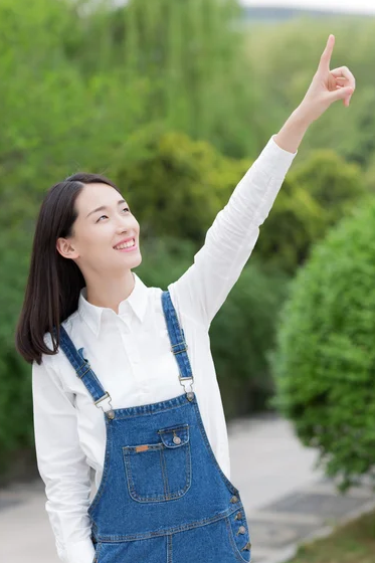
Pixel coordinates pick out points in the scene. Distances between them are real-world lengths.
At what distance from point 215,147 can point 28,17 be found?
23.3 ft

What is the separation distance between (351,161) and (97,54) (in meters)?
12.0

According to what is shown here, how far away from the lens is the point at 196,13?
595 inches

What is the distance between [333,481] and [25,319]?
5836 mm

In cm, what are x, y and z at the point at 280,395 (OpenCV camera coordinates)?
(55, 67, 542)

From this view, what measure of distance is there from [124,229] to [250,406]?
394 inches

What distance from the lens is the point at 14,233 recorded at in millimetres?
8590

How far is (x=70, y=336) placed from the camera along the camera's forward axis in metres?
2.10

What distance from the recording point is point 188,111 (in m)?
15.0

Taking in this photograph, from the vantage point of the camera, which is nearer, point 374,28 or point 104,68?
point 104,68

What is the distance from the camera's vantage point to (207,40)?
50.2ft

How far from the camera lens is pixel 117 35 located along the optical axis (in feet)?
49.8

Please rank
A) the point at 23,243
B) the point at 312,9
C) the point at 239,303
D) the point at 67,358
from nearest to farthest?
the point at 67,358 → the point at 23,243 → the point at 239,303 → the point at 312,9

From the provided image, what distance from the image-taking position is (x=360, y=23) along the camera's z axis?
1580 inches

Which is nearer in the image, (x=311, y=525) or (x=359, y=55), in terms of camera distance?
(x=311, y=525)

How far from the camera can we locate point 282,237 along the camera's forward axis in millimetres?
12897

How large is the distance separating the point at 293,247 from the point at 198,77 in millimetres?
3761

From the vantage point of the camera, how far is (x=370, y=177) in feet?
73.1

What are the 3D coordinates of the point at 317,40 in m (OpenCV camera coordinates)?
(5.44, -10.10, 39.08)

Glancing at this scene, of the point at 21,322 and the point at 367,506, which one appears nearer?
the point at 21,322

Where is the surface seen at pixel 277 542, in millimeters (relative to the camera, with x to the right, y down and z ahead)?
(548, 1579, 5618)

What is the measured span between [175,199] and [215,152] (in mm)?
4760

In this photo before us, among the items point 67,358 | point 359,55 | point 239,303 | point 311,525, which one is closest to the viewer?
point 67,358
